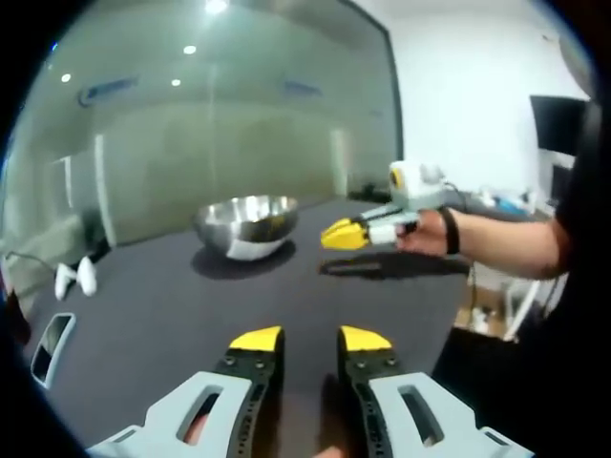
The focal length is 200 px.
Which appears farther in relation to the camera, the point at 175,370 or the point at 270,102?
the point at 270,102

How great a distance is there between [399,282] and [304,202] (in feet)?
2.048

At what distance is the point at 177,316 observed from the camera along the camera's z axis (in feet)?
0.644

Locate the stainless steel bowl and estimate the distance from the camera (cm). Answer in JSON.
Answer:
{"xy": [246, 224], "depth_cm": 26.3}

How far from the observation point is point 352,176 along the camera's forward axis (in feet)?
3.613

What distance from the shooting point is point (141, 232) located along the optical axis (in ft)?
1.629

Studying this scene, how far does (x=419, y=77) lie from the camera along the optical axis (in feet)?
3.437

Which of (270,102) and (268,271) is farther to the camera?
(270,102)

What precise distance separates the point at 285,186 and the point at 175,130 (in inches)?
19.89

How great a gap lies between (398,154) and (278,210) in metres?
1.355

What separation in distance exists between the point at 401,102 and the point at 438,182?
1.493 metres

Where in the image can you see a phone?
[50, 345]

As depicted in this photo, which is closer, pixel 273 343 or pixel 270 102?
pixel 273 343

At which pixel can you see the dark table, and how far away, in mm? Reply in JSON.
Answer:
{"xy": [191, 315], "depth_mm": 202}

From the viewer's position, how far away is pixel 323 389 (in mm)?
123

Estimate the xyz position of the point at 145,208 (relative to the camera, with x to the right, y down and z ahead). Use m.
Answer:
(-0.538, -0.076, 0.489)

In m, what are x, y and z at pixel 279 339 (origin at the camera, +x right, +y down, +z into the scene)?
(-0.018, 0.058, 0.099)

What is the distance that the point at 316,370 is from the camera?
0.142 meters

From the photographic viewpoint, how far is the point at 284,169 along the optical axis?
2.661ft

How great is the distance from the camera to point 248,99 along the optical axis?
2.043 feet
